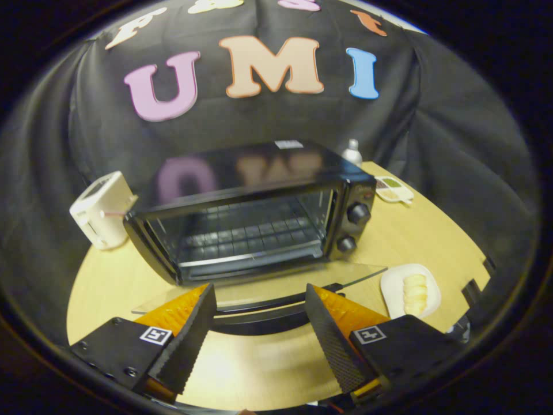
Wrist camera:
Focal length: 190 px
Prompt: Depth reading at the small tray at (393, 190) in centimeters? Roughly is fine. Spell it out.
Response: fifty-seven centimetres

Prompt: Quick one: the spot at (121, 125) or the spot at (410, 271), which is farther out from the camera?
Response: the spot at (121, 125)

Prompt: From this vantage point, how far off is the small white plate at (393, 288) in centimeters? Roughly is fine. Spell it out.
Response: twenty-seven centimetres

